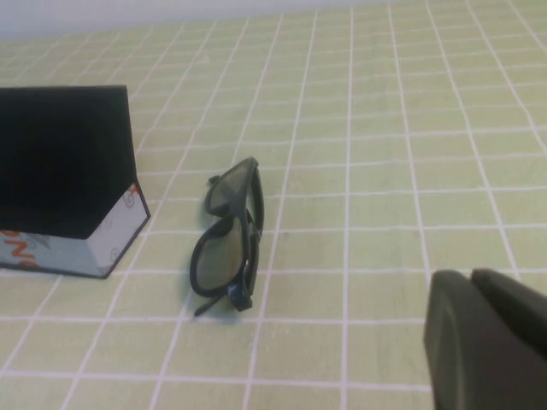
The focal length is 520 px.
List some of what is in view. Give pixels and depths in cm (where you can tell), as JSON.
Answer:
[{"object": "case", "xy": [64, 189], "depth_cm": 37.4}, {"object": "glasses", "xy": [229, 235]}]

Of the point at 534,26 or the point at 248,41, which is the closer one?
the point at 534,26

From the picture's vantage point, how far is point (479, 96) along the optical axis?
48.0 cm

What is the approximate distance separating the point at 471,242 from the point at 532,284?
1.79 inches

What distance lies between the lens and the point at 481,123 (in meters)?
0.44

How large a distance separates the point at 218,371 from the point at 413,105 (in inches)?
12.64

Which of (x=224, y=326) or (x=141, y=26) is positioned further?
(x=141, y=26)

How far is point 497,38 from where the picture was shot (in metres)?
0.58

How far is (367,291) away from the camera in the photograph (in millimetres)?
308

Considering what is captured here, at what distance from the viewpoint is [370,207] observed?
0.37 meters

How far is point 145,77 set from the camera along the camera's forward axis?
63.6cm

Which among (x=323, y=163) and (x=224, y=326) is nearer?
(x=224, y=326)

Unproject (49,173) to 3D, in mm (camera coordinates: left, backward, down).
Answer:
(160, -375, -30)

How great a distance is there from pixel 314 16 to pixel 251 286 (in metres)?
0.53

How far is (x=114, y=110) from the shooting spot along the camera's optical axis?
35.4 cm

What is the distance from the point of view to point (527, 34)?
1.887 ft

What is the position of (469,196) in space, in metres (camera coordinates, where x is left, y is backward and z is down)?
(-0.138, -0.364, -0.013)

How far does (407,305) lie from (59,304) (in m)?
0.22
